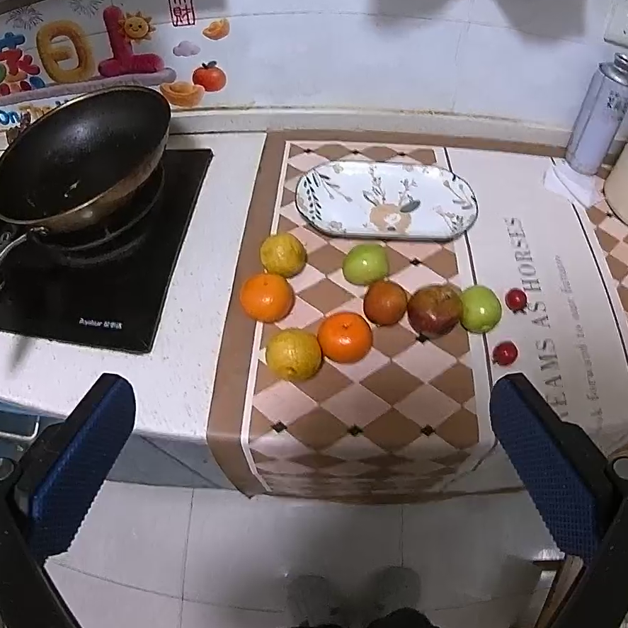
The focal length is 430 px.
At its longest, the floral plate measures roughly 27.8 centimeters.
